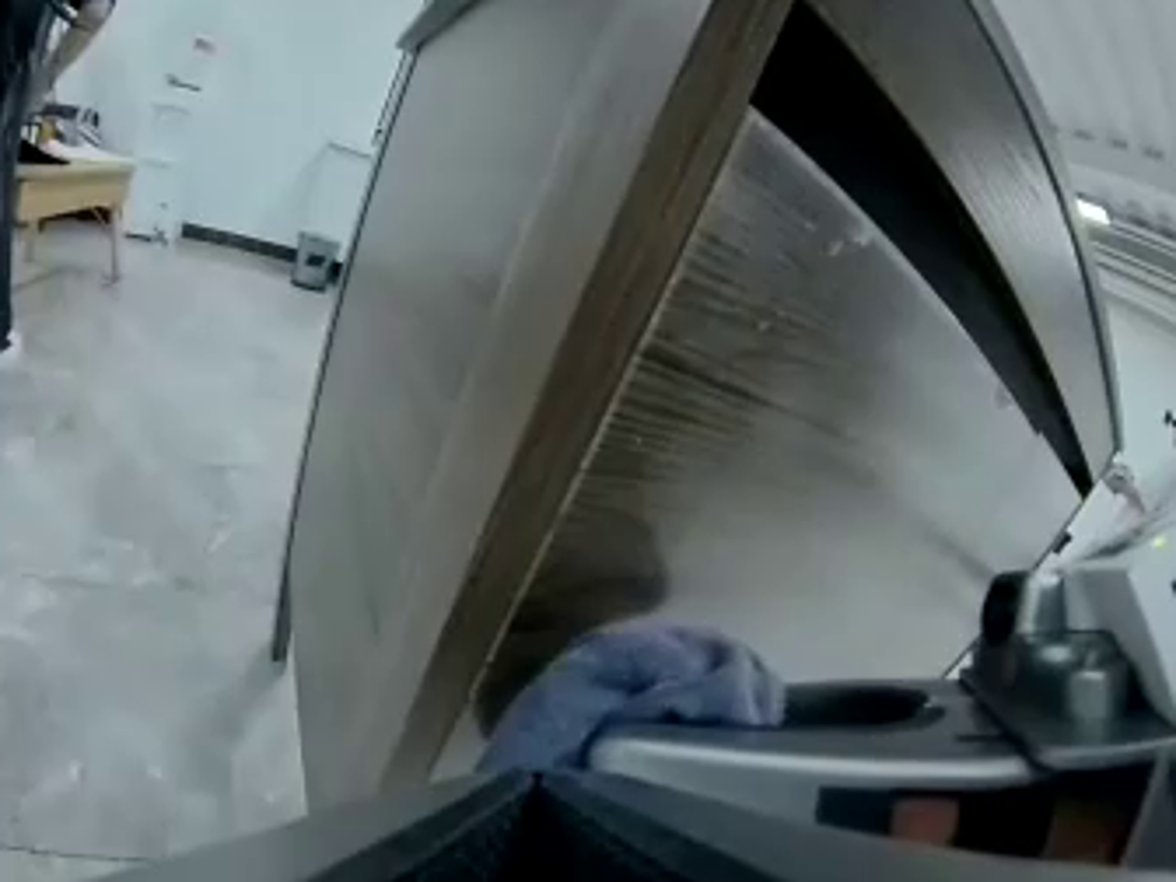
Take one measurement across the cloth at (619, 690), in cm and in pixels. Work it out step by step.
Physical span ≈ 7.6 cm
Edge pixels: (502, 716), (762, 659)
Span in pixels = √((762 - 502)² + (716 - 659)²) = 266 px
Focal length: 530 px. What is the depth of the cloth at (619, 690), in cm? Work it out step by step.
Distance = focal length · physical span / span in pixels = 530 · 7.6 / 266 = 15.1 cm
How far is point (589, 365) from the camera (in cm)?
11.8
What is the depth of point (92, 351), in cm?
119.7
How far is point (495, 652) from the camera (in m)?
0.165
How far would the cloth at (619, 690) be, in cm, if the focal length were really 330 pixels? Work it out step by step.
Distance = focal length · physical span / span in pixels = 330 · 7.6 / 266 = 9.4 cm
